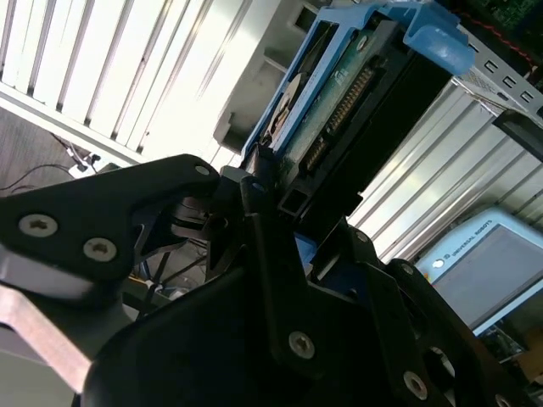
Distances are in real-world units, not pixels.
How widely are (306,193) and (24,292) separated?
3.22 inches

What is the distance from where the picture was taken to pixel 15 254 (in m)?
0.060

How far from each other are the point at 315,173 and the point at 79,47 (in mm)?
447

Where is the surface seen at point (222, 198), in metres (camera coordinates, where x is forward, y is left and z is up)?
(0.114, 0.016, 0.001)

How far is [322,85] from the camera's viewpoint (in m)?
0.137

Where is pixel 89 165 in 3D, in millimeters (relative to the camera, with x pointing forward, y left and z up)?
(1403, 756, 152)

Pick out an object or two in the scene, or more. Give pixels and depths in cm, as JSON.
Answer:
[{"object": "disk", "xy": [340, 94], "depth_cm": 11.1}, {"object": "pendant screen", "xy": [487, 271], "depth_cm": 56.9}]

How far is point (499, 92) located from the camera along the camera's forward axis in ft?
0.940

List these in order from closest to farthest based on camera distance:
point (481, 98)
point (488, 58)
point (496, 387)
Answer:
point (496, 387) → point (488, 58) → point (481, 98)

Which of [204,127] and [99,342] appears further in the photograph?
[204,127]

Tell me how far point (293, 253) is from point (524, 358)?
2.427 meters

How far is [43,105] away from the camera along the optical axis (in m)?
0.465

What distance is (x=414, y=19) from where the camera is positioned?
0.092m

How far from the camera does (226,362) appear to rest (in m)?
0.063

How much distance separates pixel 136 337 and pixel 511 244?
63.4 centimetres

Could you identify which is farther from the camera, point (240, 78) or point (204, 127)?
point (204, 127)

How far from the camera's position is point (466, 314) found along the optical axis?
2.051 ft

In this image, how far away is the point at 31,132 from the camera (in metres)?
1.384
